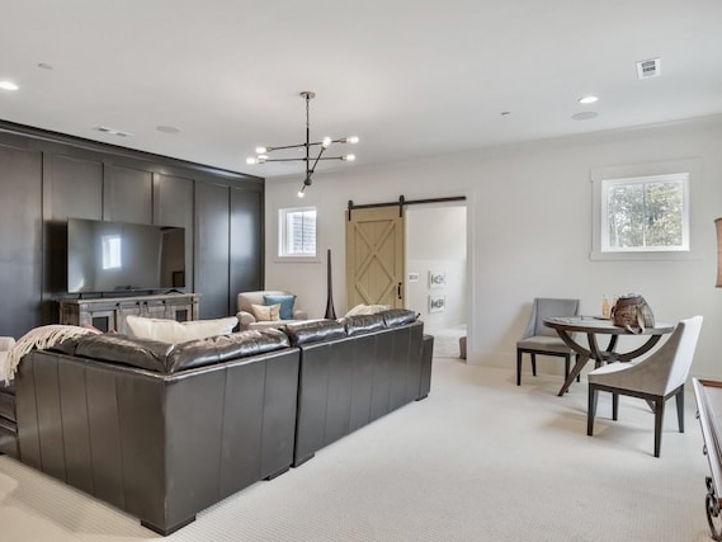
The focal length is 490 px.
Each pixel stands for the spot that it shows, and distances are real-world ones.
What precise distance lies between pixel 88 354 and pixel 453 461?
7.55 ft

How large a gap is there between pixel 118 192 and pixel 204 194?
1363mm

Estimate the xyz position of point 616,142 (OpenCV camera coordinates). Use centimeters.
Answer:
(288, -144, 548)

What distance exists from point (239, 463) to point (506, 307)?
14.2 feet

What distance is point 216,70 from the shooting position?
3.92 meters

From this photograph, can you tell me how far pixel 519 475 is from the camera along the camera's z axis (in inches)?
119

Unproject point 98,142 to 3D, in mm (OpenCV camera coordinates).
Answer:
(-3278, -1600, 6162)

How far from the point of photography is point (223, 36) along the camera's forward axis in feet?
11.0

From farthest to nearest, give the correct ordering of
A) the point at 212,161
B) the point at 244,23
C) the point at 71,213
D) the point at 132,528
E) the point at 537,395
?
the point at 212,161, the point at 71,213, the point at 537,395, the point at 244,23, the point at 132,528

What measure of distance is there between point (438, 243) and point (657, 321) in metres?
4.29

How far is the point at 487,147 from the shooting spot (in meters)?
6.23

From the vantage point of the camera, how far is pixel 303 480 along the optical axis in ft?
9.64

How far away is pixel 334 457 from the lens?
327 centimetres

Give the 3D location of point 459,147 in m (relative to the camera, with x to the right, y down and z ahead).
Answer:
(1.28, -1.59, 6.29)

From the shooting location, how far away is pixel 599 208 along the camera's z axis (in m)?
5.56

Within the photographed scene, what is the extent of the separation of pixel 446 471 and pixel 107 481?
6.33 feet

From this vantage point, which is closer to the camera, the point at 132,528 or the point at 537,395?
the point at 132,528

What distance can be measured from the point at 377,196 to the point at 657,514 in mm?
5496

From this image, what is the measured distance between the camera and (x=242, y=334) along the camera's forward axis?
114 inches

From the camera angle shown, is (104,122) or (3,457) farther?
(104,122)

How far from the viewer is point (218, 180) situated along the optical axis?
781 centimetres

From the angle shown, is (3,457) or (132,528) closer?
(132,528)

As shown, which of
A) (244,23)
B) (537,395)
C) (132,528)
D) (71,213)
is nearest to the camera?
(132,528)
